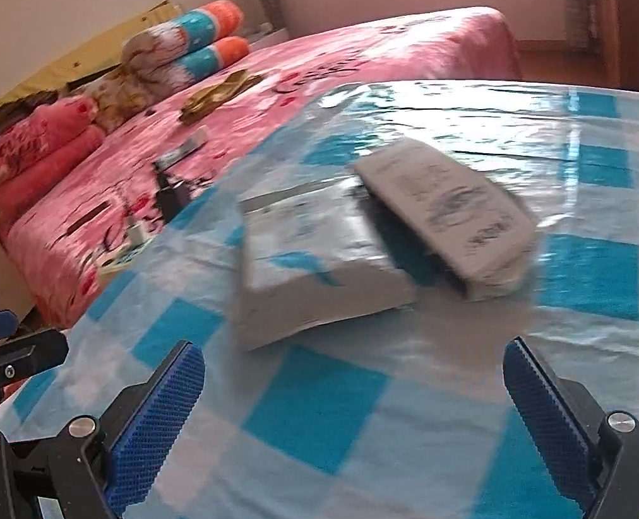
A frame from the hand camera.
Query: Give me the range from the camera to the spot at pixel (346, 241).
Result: approx. 21.8 cm
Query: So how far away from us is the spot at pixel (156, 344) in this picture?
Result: approx. 24.3 cm
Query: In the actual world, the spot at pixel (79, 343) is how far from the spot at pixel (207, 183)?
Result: approx. 47.3 cm
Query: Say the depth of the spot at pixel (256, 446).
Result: approx. 16.9 cm
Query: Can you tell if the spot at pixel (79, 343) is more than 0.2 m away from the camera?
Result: yes
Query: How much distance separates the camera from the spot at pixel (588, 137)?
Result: approx. 25.0 cm
